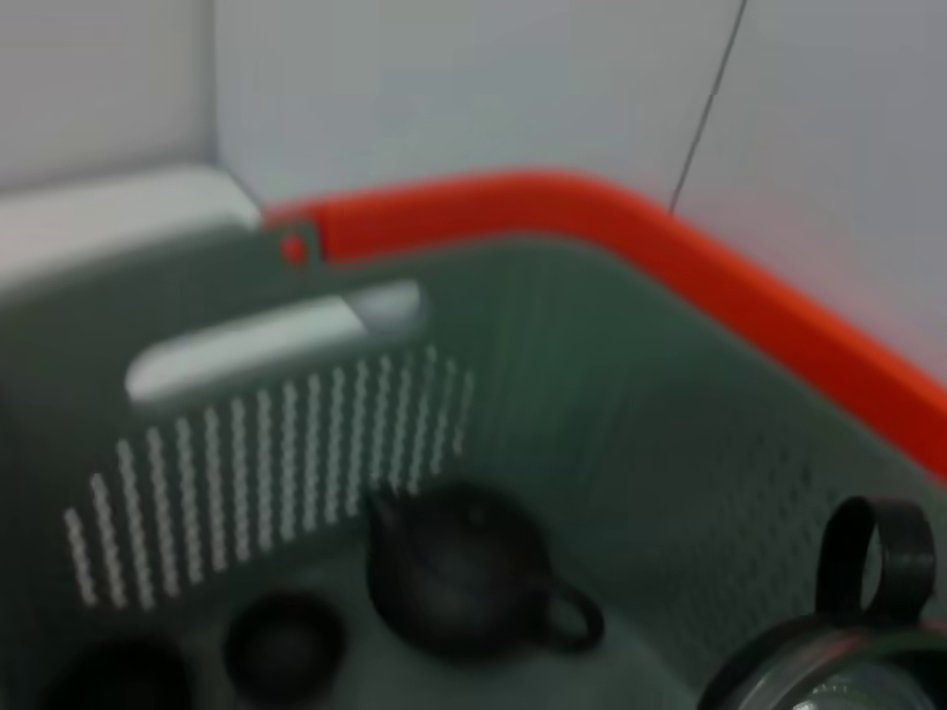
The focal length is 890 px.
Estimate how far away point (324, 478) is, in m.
0.361
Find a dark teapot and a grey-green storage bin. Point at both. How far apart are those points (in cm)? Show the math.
Dark teapot: at (462, 583), depth ~ 35.2 cm
Grey-green storage bin: at (573, 354), depth ~ 37.3 cm
Offset across the image ~ 10.1 cm
Depth offset = 37.3 - 35.2 = 2.1 cm
Distance = sqrt(offset across the image**2 + depth offset**2) = sqrt(10.1**2 + 2.1**2) = 10.3 cm
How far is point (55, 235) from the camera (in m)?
0.547
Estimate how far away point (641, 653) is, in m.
0.395
